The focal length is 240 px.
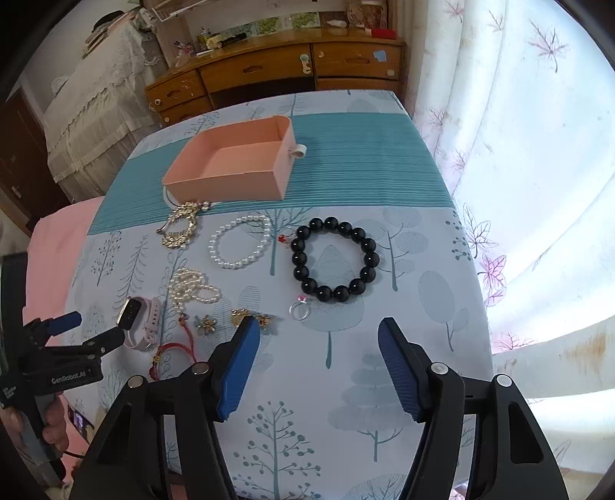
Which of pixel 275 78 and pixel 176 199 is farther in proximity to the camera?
pixel 275 78

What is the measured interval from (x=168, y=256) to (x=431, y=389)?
1.078ft

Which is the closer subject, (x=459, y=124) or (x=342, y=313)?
(x=342, y=313)

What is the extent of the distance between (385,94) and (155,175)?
52.2 centimetres

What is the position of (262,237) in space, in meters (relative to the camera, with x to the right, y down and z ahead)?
(-0.066, -0.033, 0.278)

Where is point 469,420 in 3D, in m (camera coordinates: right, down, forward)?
(0.148, 0.152, 0.163)

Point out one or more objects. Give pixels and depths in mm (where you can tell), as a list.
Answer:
- white pearl bracelet (238,242)
- pink watch (140,319): 239 mm
- ring (302,310)
- wooden dresser (277,65): 690 mm
- black bead bracelet (333,260)
- tree-print cloth (346,385): 200 mm

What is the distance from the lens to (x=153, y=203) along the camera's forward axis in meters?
0.34

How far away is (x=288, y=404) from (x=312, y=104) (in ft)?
1.67

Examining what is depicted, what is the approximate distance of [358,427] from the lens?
18.1 centimetres

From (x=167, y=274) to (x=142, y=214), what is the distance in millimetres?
157

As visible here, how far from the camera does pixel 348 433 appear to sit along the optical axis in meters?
0.18

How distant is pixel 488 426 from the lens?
5.3cm

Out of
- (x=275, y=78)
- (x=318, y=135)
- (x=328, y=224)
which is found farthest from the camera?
(x=275, y=78)

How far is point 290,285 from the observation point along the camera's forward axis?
0.25 metres

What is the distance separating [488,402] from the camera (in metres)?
0.06

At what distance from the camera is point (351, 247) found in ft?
0.86

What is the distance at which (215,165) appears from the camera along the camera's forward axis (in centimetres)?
34.4
